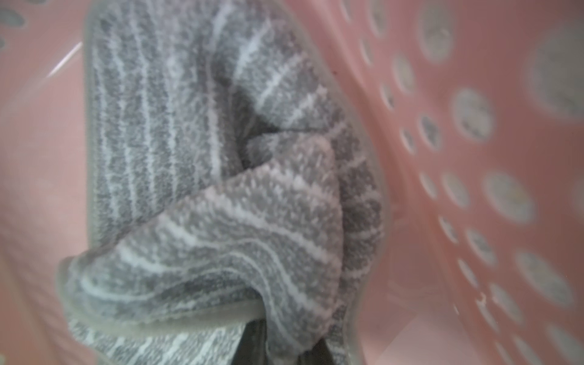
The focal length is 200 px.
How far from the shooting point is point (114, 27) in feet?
0.27

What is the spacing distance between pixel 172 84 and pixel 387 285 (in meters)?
0.11

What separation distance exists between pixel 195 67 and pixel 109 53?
0.05 meters

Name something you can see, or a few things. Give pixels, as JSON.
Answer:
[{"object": "dishcloth", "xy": [221, 158]}]

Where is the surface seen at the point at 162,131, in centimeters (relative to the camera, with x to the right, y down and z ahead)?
(-5.2, -2.2, 8.4)

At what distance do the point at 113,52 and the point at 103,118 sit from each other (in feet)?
0.09

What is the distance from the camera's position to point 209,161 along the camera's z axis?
0.232 ft

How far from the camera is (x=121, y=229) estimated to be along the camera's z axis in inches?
3.59

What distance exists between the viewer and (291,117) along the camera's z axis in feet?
0.23

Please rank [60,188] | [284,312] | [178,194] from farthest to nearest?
[60,188] > [178,194] > [284,312]

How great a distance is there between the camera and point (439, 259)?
0.09 m

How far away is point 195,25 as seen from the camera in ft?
0.20

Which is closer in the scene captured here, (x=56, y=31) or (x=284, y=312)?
(x=284, y=312)

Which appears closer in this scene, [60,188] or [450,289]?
[450,289]

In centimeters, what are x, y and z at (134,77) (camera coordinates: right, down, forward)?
(-6.3, -4.3, 8.4)

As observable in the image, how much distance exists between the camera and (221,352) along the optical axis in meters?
0.10

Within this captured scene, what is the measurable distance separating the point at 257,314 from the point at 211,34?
92 mm

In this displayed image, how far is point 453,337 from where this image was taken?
0.09m
